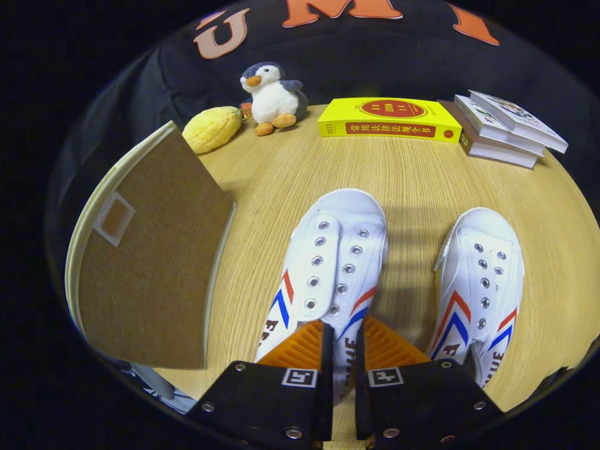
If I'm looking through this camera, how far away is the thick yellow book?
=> The thick yellow book is at a depth of 28.3 centimeters.
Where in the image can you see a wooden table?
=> (411, 175)
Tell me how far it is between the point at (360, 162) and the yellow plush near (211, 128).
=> In the real scene, the point at (360, 162) and the yellow plush near (211, 128) are separated by 37.6 centimeters, point to point.
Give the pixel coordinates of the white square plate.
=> I can't see the white square plate here.
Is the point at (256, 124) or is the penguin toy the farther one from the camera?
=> Between the point at (256, 124) and the penguin toy, the object deeper in the scene is the point at (256, 124).
